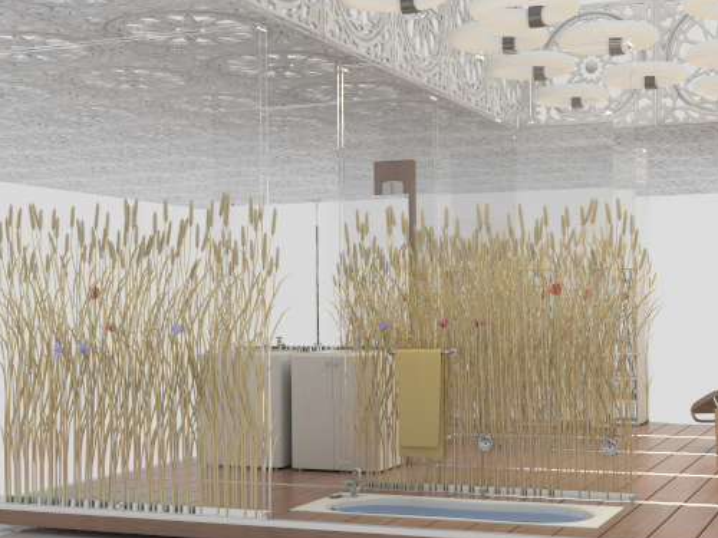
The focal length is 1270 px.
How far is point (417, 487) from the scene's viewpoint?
7.63 meters

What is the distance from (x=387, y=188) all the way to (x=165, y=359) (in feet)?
5.86

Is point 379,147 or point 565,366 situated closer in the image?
point 565,366

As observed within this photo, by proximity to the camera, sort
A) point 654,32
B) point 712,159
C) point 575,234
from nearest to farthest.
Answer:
point 575,234 → point 654,32 → point 712,159

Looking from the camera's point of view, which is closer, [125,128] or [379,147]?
[125,128]

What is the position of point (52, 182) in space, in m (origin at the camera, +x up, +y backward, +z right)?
(0.48, -7.19, -1.73)

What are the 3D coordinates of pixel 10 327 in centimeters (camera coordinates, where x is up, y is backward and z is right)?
(-34, -728, -200)

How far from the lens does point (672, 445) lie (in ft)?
33.0

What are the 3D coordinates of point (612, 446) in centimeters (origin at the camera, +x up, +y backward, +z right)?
(-101, -717, 143)

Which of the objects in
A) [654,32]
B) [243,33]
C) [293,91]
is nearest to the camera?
[243,33]

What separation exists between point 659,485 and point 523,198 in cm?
200

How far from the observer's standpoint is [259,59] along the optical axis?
6.70 m

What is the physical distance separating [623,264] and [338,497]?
2120 millimetres

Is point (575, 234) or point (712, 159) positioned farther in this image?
point (712, 159)

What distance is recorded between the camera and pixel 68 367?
7126 millimetres

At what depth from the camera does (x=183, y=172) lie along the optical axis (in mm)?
6865

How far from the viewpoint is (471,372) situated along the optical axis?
7.51m

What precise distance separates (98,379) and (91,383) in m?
0.05

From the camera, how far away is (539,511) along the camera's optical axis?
707 centimetres

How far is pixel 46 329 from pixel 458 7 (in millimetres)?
4966

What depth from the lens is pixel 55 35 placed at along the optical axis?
25.6 feet

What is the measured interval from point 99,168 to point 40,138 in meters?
0.44

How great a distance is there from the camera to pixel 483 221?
751 cm
